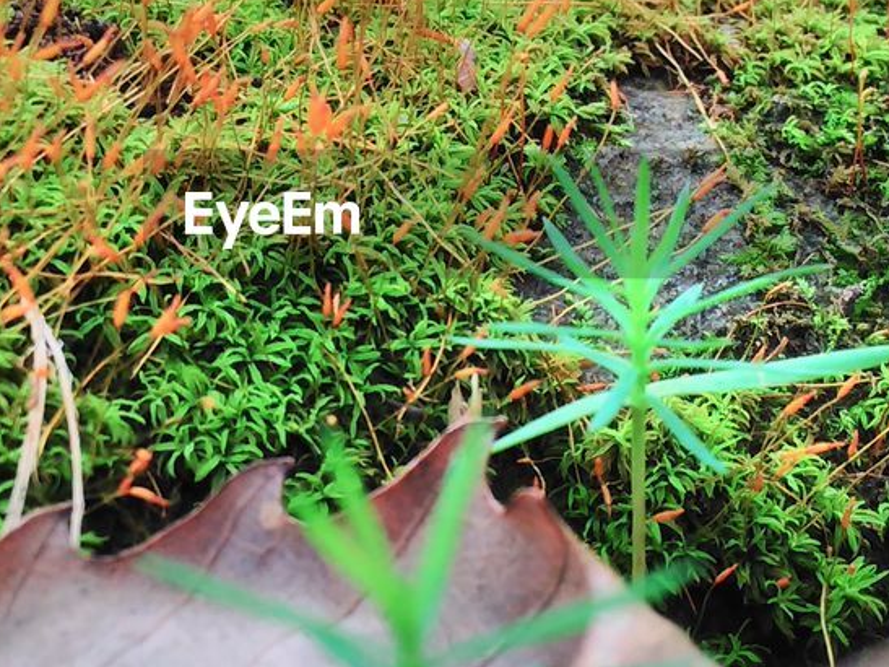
How far off is the point at (x=304, y=179) from whoever took this picture? Measure in cm. Reply in plain English. Estimated at 17.1 cm.
Assess if the point at (x=355, y=352) is at a larger distance from the camera than the whorled leaf sprout at (x=646, y=329). Yep.
Where along the depth axis is the point at (x=312, y=314), counting from the camera? Measure in cm. Reply in plain English. Roughly 16.4 cm.
From this vantage point, how far off is the point at (x=650, y=459)? Measure in cm. Reply in plain English. Somewhere near 16.2 cm.
